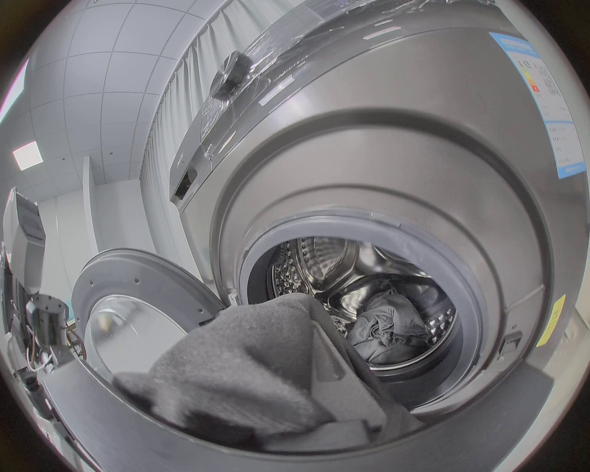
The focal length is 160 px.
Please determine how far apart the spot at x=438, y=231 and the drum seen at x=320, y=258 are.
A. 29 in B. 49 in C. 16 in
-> C. 16 in
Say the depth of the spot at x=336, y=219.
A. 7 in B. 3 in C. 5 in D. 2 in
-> C. 5 in
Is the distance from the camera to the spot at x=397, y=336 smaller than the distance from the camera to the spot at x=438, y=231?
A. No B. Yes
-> A. No
